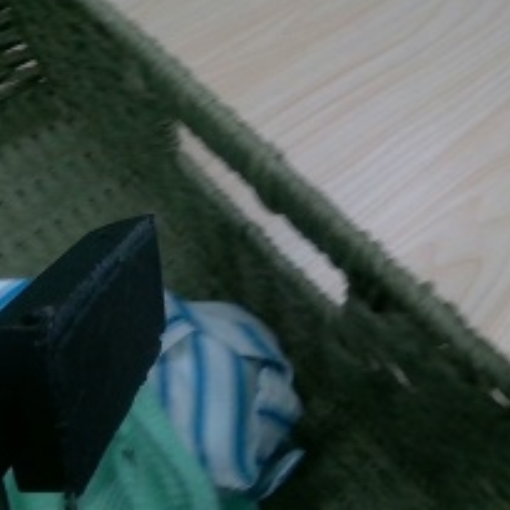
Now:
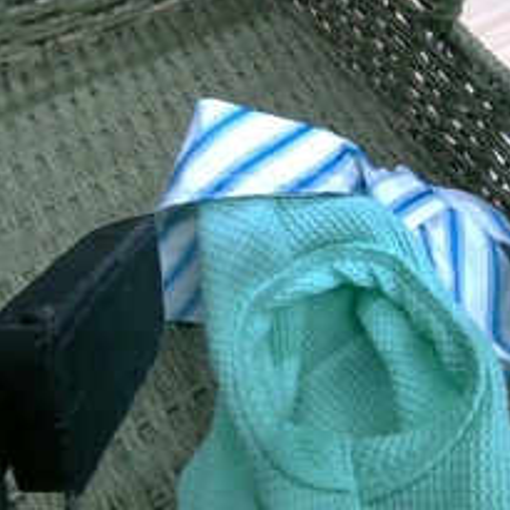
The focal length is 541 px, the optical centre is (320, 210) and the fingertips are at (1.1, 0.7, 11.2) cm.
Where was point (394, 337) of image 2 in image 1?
[135, 481]
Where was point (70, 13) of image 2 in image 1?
out of view
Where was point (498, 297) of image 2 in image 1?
[243, 416]
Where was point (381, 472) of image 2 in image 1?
out of view
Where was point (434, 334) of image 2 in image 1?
[163, 482]
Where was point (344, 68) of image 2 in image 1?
[127, 174]
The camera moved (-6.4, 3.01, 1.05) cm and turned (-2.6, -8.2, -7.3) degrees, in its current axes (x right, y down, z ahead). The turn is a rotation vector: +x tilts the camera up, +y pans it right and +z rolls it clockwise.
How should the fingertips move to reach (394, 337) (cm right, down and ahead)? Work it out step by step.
Match in image 1: (135, 481)
Lens distortion: small
With the camera's turn undone = (135, 481) rotated by (2.6, 8.2, 7.3) degrees = (192, 422)
Parallax in x = 192 - 394 = -202 px
Pixels from centre = 192 - 320 = -128 px
Depth = (focal length × move right - pixels from centre × move ahead) / parallax = (541 × (-6.4) - (-128) × 1.05) / (-202) = (-3462.4 - (-134.4)) / (-202) = -3328 / (-202) = 16.5 cm
Right of the camera = (x - centre x) × depth / focal length = (394 - 320) × 16.5 / 541 = 2.3 cm
Down from the camera = (y - centre y) × depth / focal length = (337 - 210) × 16.5 / 541 = 3.9 cm
Offset = (right, down, depth) - fingertips = (2.3, 3.9, 16.5) - (1.1, 0.7, 11.2) = (1.2, 3.2, 5.3) cm
Is that point where the fingertips would close? no
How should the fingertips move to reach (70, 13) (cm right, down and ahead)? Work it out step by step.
Match in image 1: out of view, so can't triangulate
Estimated depth ≈ 26.1 cm
Right of the camera ≈ -12.2 cm
Down from the camera ≈ -9.6 cm
Offset = (right, down, depth) - fingertips = (-12.2, -9.6, 26.1) - (1.1, 0.7, 11.2) = (-13.3, -10.3, 14.9) cm
Is that point where the fingertips would close? no
